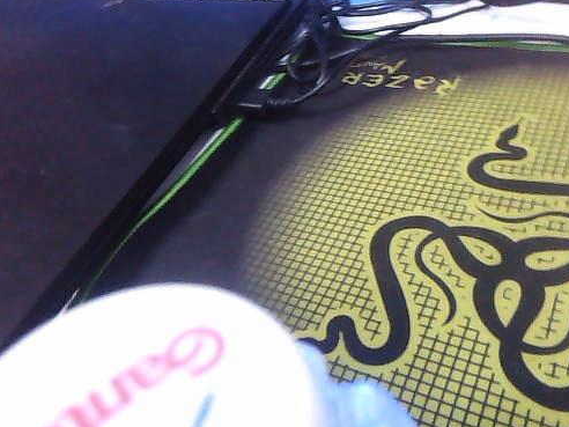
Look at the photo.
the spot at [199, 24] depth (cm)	31
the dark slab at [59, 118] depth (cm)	27
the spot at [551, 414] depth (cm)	14
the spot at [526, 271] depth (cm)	18
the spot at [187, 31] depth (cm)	31
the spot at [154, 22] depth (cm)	33
